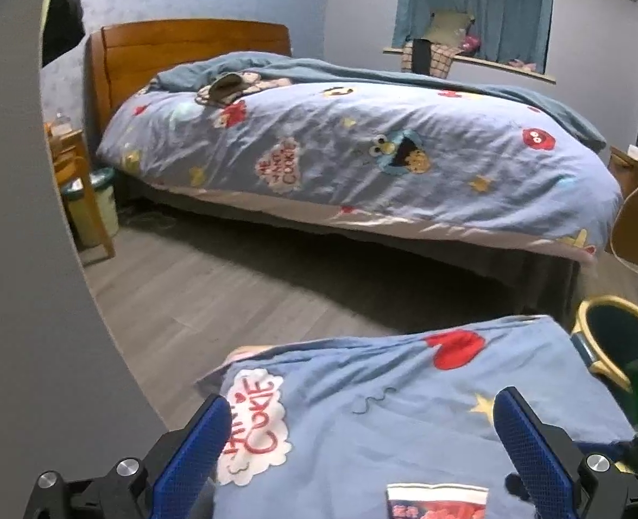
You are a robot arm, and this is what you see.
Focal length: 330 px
Of the surface at <555, 57> and the surface at <503, 57>, the one nearer the lens is the surface at <555, 57>.
Depth-wise, of the surface at <479, 151> and the surface at <178, 341>, the nearer is the surface at <479, 151>.
From the camera's viewpoint, the farther of the surface at <565, 468> and the surface at <268, 194> is the surface at <268, 194>.
From where the picture was taken, the surface at <305, 471> is about 28.0 cm away.
